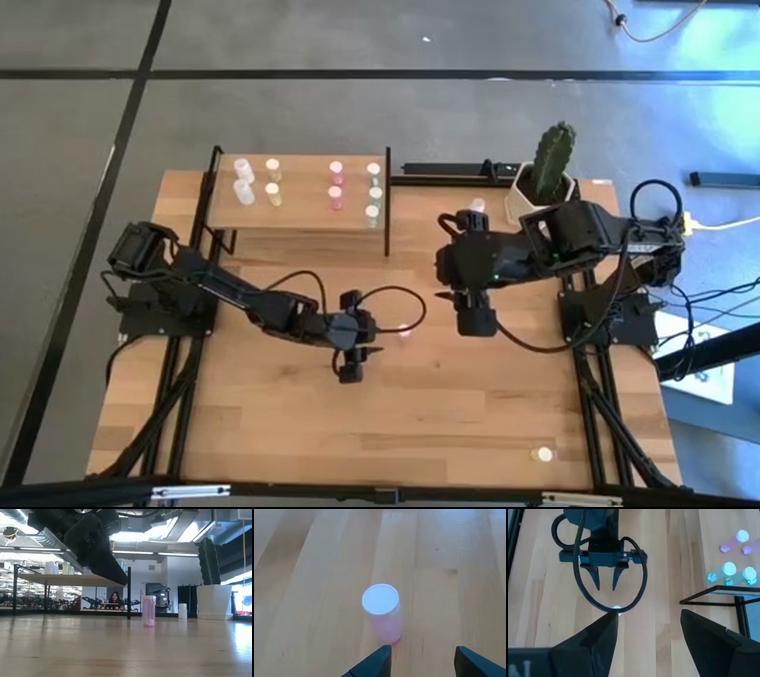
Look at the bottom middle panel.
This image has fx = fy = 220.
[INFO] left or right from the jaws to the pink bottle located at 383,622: left
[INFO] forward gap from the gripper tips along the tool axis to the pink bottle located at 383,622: 5.4 centimeters
